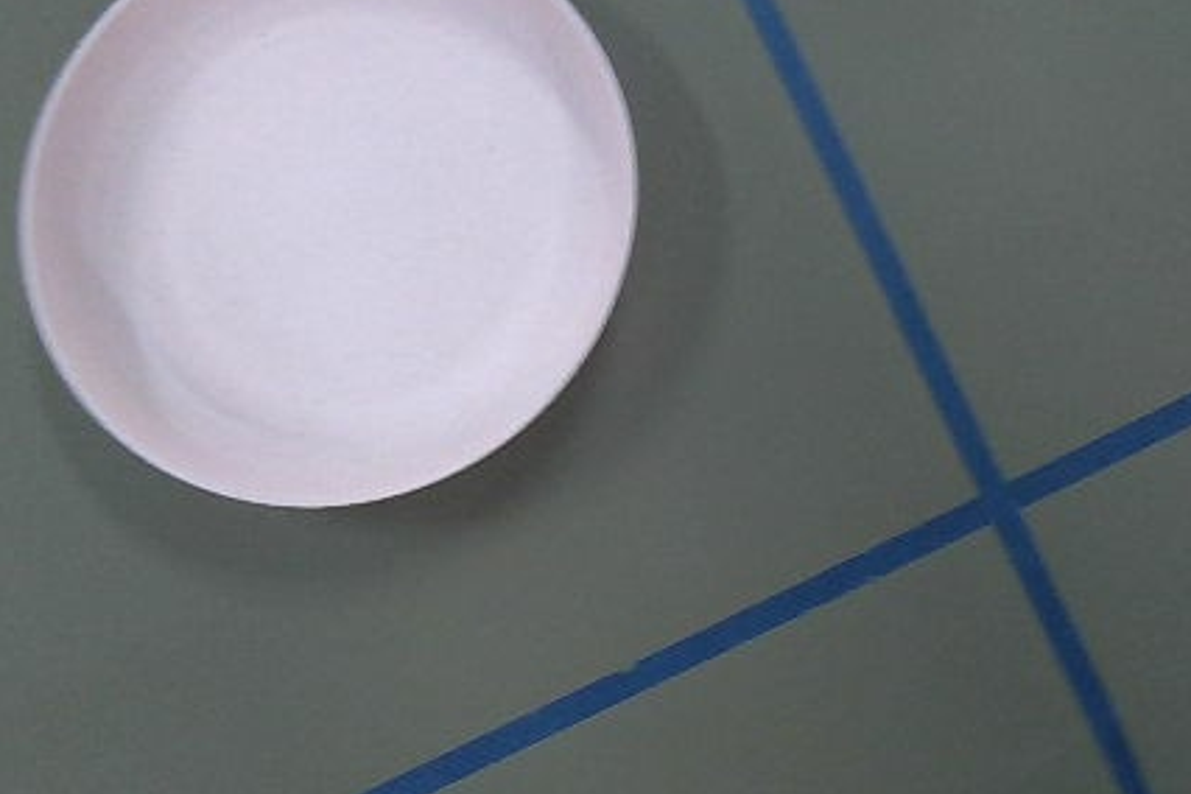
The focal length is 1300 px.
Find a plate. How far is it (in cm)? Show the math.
Location: (331, 191)
Endpoints: (20, 205), (636, 205)
Apparent size = 636 - 20 = 616 px
Real size ≈ 19.6 cm
Distance from the camera = focal length * real size / apparent size = 1300 * 19.6 / 616 = 41.4 cm
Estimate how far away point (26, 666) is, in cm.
43.6
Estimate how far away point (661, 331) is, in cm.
44.3
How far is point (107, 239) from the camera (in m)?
0.428
